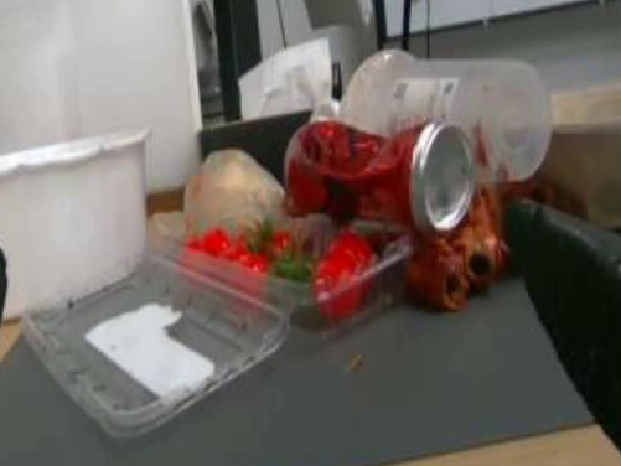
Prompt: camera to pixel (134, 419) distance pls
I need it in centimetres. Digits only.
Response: 28.2

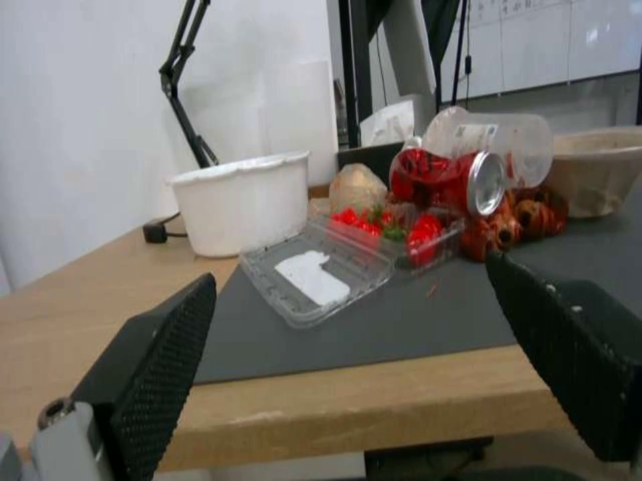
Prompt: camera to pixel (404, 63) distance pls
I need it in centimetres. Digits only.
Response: 142.5

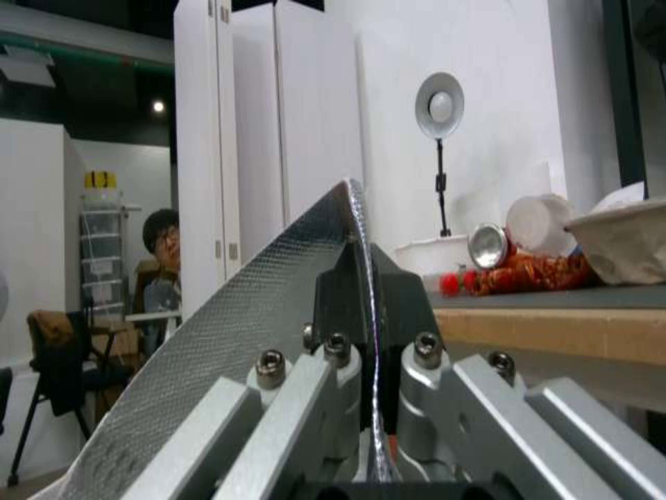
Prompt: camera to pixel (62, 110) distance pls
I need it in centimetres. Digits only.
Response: 523.6

